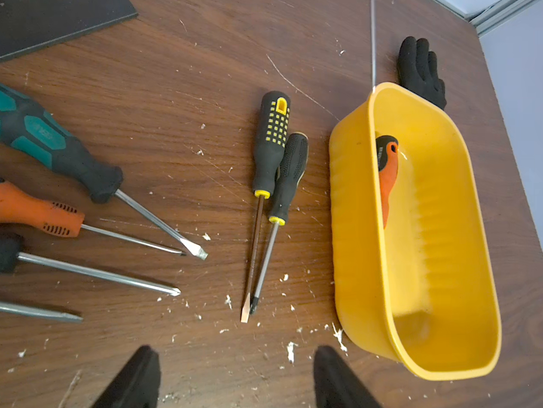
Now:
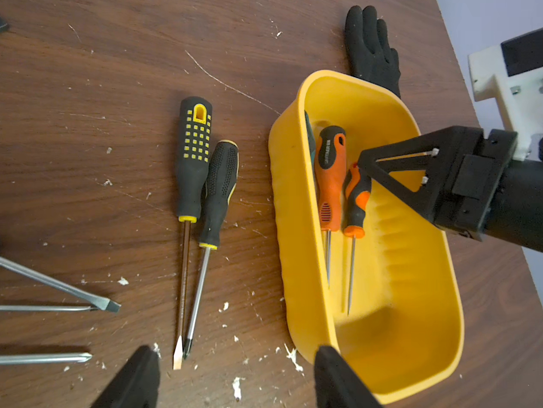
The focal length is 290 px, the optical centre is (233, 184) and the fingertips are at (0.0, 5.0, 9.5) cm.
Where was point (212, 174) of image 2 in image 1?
[286, 159]
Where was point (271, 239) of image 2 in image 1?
[326, 227]
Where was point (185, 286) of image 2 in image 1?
[255, 252]
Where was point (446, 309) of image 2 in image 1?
[485, 316]
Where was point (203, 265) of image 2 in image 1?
[272, 237]
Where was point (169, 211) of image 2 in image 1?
[246, 185]
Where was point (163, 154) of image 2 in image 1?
[244, 137]
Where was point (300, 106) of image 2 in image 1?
[369, 109]
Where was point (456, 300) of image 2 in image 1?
[495, 309]
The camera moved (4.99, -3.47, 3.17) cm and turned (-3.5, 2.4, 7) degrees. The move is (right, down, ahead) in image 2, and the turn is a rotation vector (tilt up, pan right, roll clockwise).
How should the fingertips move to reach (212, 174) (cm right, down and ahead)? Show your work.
In image 1: (286, 159)
Lens distortion: small
Without the rotation = (286, 159) rotated by (3.5, -2.4, -7) degrees = (269, 136)
Shift in x = 269 - 212 = 57 px
Pixels from centre = 269 - 233 = 36 px
Depth = (focal length * move right - pixels from centre * move ahead) / shift = (290 * 4.99 - 36 * 3.17) / 57 = (1447.1 - 114.12) / 57 = 1332.98 / 57 = 23.4 cm
Right of the camera = (x - centre x) * depth / focal length = (212 - 233) * 23.4 / 290 = -1.7 cm
Down from the camera = (y - centre y) * depth / focal length = (174 - 184) * 23.4 / 290 = -0.8 cm
From the fingertips = (right, down, depth) - fingertips = (-1.7, -0.8, 23.4) - (0.0, 5.0, 9.5) = (-1.7, -5.8, 13.9) cm
Would the fingertips close on that exact spot? no
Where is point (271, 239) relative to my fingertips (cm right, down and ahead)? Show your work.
In image 1: (326, 227)
Lens distortion: small
Without the rotation = (326, 227) rotated by (3.5, -2.4, -7) degrees = (316, 198)
Shift in x = 316 - 271 = 45 px
Pixels from centre = 316 - 233 = 83 px
Depth = (focal length * move right - pixels from centre * move ahead) / shift = (290 * 4.99 - 83 * 3.17) / 45 = (1447.1 - 263.11) / 45 = 1183.99 / 45 = 26.3 cm
Right of the camera ≈ 3.5 cm
Down from the camera ≈ 4.6 cm
From the fingertips = (right, down, depth) - fingertips = (3.5, 4.6, 26.3) - (0.0, 5.0, 9.5) = (3.5, -0.4, 16.8) cm
Would the fingertips close on that exact spot? no
